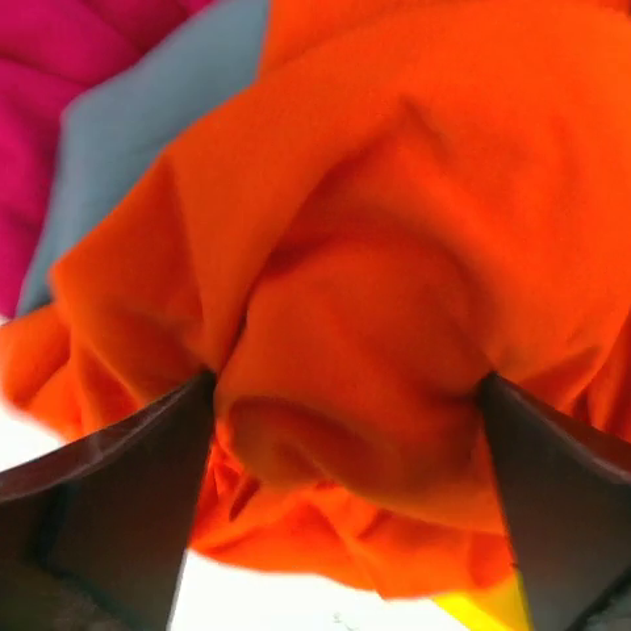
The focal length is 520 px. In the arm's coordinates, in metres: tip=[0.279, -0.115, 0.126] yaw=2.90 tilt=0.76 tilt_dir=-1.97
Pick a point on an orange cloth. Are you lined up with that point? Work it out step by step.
Orange cloth: pixel (450, 191)
Spot straight below the gripper: (345, 388)
Error right in the image ≈ 0.022 m
Error up in the image ≈ 0.053 m
Image right, in the arm's axes = (cos(yaw), sin(yaw)) = (cos(2.90), sin(2.90)) = (-0.971, 0.239)
Image up, in the arm's axes = (-sin(yaw), cos(yaw)) = (-0.239, -0.971)
Move = error right × image right + error up × image up = 0.022 × (-0.971, 0.239) + 0.053 × (-0.239, -0.971) = (-0.034, -0.046) m
New position = tip + move = (0.279, -0.115) + (-0.034, -0.046) = (0.245, -0.161) m
Distance to move = √((-0.034)² + (-0.046)²) = 0.057 m
Lined up (within 0.02 m)? 0.057 ≥ 0.02, so no
